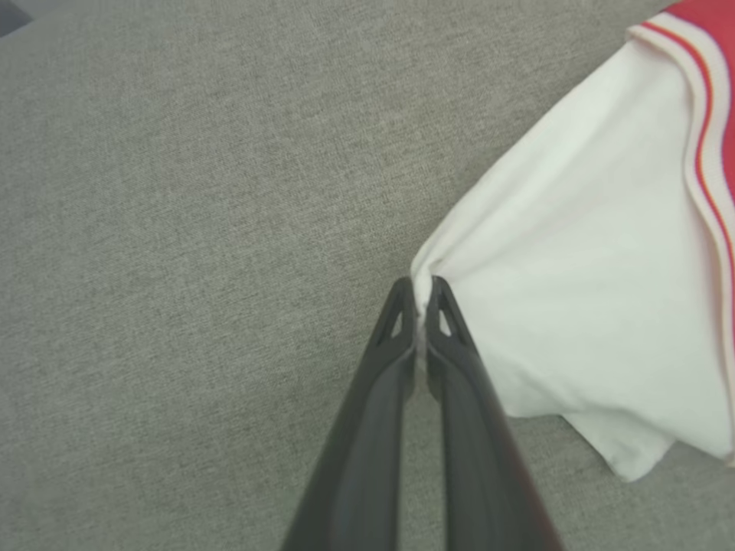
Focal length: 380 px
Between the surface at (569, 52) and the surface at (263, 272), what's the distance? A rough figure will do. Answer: 155 millimeters.
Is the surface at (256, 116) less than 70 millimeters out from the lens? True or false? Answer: False.
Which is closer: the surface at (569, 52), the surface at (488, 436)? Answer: The surface at (488, 436).
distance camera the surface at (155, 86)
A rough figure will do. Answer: 175 millimeters.
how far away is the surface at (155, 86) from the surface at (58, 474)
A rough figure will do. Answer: 173 millimeters.
